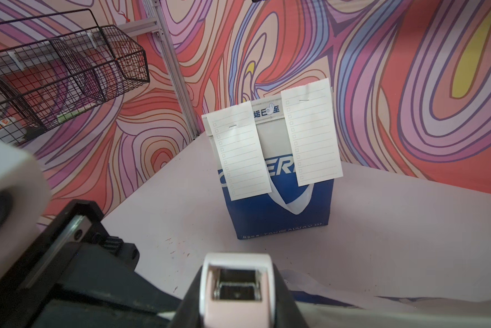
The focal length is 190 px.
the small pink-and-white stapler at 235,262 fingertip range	2.8 centimeters
